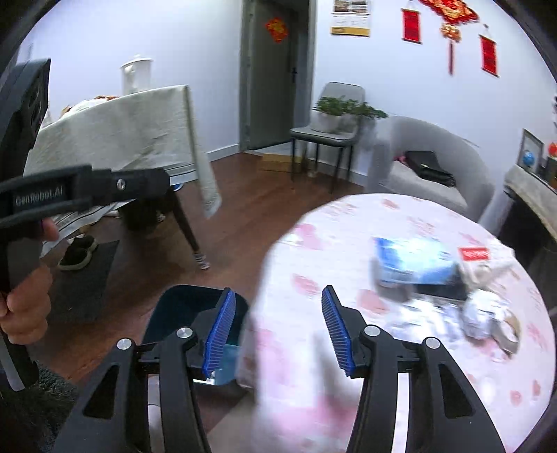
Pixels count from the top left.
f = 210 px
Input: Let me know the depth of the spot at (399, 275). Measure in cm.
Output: 15.9 cm from the camera.
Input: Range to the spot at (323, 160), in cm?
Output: Maybe 176.4 cm.
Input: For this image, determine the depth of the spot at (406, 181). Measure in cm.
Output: Roughly 89.0 cm from the viewpoint.
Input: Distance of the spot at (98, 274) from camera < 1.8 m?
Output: yep
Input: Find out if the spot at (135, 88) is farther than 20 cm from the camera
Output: yep
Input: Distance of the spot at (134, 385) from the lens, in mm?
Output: It's 47 mm away.
